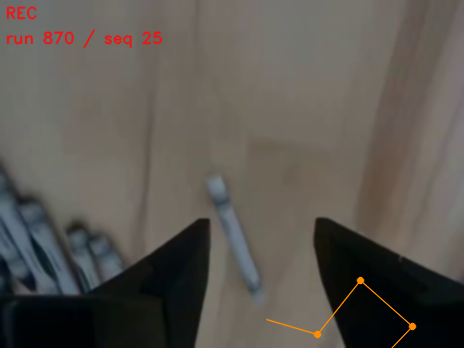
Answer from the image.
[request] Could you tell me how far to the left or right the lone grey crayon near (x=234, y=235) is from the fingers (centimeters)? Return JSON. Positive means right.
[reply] {"right_cm": -1.1}
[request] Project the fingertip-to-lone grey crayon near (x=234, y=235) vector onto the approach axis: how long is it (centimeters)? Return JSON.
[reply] {"estimate_cm": 5.7}
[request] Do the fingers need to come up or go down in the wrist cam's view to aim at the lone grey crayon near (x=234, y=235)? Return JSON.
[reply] {"estimate": "down"}
